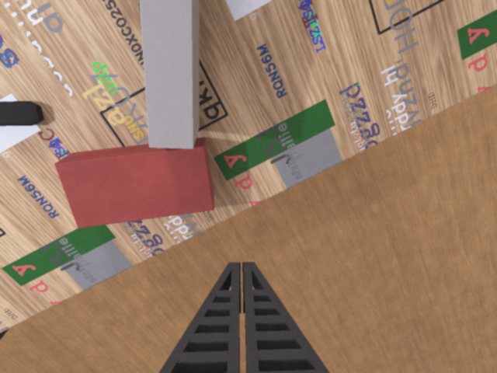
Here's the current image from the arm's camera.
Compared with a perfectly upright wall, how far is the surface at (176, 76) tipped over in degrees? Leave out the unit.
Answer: 90
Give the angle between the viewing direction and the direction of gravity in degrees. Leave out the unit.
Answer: 23
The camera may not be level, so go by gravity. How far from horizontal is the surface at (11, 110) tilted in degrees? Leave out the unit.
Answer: 0
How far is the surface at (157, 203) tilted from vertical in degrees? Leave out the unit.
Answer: 90
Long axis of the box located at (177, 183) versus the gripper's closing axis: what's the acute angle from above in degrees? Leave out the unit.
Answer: 5
